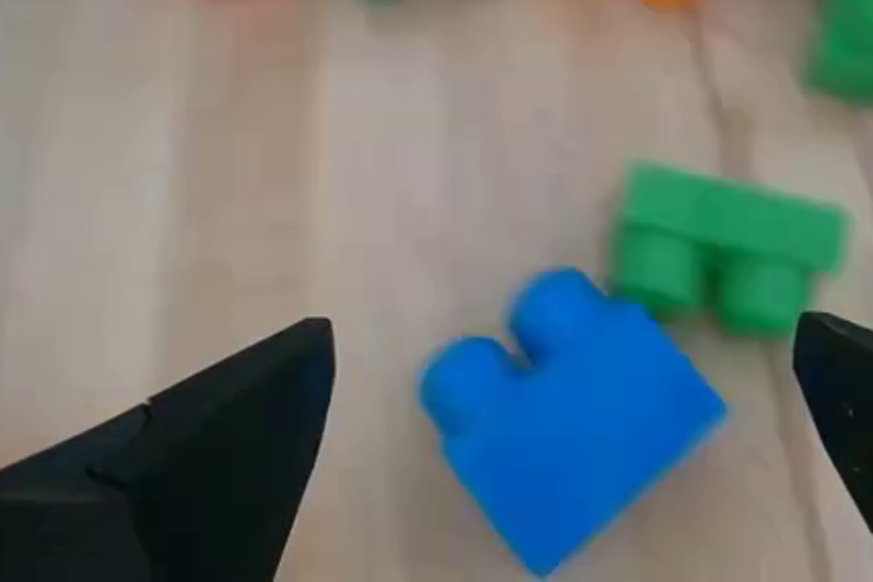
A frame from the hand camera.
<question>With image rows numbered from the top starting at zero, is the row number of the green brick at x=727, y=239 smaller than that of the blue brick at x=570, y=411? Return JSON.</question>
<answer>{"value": "yes"}</answer>
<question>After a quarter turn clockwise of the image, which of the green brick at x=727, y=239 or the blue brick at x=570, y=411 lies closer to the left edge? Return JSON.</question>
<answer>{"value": "the blue brick"}</answer>
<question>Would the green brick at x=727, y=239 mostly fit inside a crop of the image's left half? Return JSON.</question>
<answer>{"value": "no"}</answer>
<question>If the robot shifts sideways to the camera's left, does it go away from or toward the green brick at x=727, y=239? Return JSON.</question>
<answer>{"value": "away from"}</answer>
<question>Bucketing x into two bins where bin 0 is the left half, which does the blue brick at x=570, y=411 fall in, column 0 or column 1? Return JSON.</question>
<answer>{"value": "column 1"}</answer>
